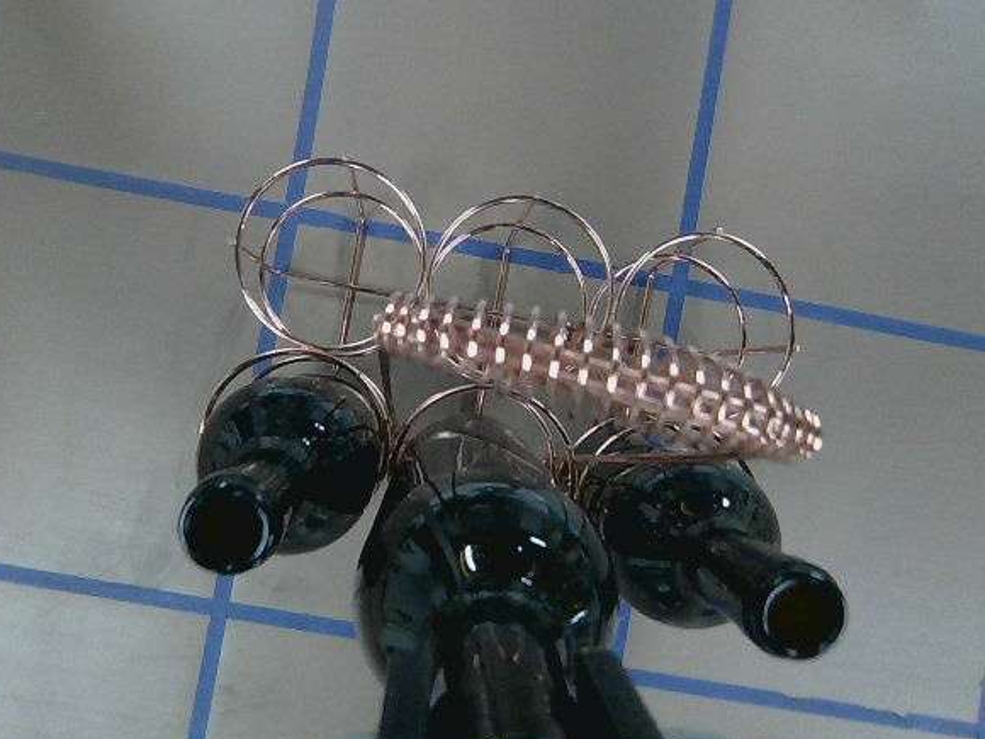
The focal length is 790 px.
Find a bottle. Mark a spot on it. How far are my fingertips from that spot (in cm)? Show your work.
Where the fingertips would meet: at (504, 698), depth ≈ 16.0 cm
Bottle: at (289, 451), depth ≈ 26.2 cm
Forward = object depth - fingertip depth = 26.2 - 16.0 = 10.2 cm
Right of the fingertips ≈ -6.5 cm
Down from the fingertips ≈ -4.4 cm
Distance = √(forward² + right² + down²) = √(10.2² + (-6.5)² + (-4.4)²) = 12.9 cm
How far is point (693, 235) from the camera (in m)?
0.466
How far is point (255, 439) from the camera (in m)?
0.279
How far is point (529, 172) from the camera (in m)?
0.468
